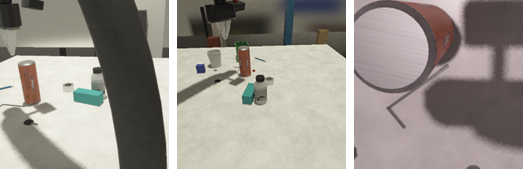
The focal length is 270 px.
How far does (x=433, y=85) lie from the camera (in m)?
0.297

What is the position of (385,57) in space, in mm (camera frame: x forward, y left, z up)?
(156, 29, 15)

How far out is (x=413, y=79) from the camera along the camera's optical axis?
15.7 cm

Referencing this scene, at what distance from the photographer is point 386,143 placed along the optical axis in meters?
0.323

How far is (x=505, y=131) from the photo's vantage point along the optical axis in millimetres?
301

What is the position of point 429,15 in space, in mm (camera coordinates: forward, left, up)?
(169, 6, 42)

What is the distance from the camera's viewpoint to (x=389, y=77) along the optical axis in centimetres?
15.9

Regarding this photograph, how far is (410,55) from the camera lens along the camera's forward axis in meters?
0.154

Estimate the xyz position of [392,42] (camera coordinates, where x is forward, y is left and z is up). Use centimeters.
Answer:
(15.3, 2.5, 2.3)

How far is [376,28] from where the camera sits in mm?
152

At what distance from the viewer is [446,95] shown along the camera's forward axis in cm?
29.9

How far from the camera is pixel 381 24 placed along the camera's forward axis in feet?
0.496
